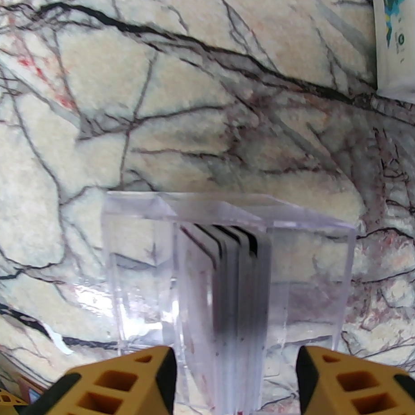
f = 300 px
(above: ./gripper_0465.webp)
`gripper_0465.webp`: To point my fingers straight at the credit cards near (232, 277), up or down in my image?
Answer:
Up, in its own frame.
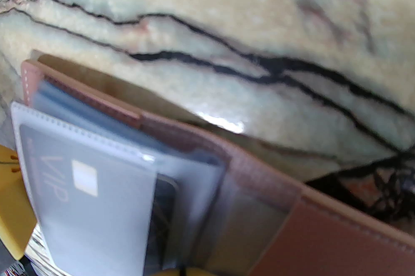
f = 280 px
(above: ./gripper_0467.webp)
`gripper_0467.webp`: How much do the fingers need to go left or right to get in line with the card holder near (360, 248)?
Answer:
Should be 4cm right.
